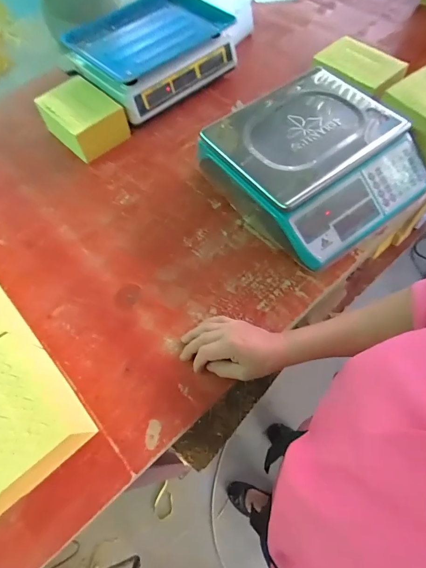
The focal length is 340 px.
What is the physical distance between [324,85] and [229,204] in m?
0.278

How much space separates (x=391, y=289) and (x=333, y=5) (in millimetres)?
1136

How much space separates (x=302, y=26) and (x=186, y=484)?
4.878 ft

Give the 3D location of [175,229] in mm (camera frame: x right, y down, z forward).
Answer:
(-71, -102, 630)

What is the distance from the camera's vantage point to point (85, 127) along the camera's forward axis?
25.99 inches

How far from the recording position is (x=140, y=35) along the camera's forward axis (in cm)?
75.3

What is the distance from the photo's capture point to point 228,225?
629mm

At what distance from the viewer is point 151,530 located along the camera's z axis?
1091 millimetres

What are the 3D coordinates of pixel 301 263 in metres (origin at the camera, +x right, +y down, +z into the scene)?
(0.149, -0.035, 0.562)

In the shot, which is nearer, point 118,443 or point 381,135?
point 118,443

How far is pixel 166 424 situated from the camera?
473 millimetres

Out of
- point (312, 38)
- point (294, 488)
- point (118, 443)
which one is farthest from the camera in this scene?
point (312, 38)

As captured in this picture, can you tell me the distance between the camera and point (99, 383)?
502mm

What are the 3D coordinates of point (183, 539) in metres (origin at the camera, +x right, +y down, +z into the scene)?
(-0.098, 0.848, 1.091)

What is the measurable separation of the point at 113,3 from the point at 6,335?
231.5 centimetres

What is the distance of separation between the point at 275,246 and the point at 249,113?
0.238 m

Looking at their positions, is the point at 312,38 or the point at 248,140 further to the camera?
the point at 312,38

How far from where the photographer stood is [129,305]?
0.567 meters

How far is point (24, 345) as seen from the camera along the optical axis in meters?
0.464

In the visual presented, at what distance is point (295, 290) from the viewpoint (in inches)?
22.07

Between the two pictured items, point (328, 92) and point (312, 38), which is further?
point (312, 38)

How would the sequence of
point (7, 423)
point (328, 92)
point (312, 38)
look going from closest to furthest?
point (7, 423)
point (328, 92)
point (312, 38)

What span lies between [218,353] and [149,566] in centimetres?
100.2
